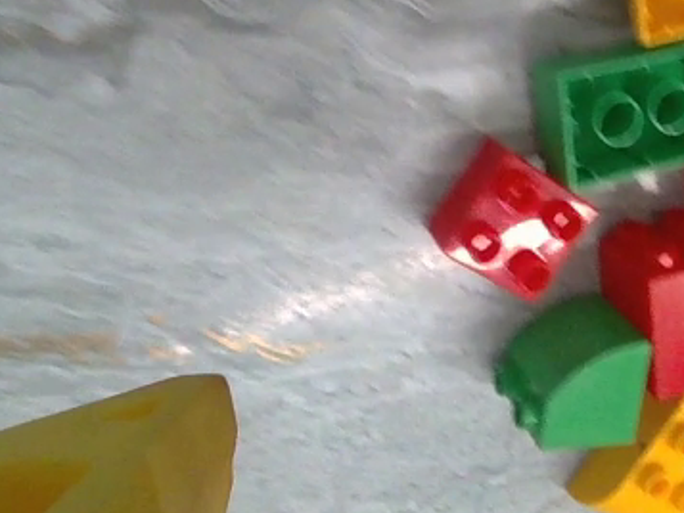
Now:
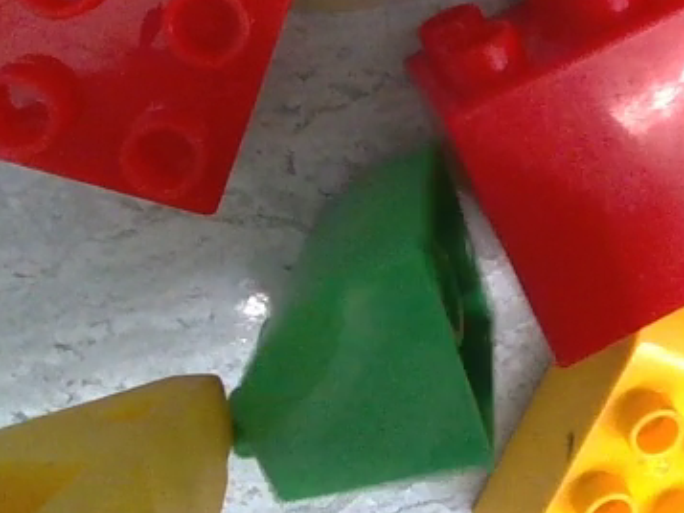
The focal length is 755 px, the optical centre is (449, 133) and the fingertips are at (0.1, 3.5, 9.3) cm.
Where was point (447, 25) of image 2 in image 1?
[626, 228]
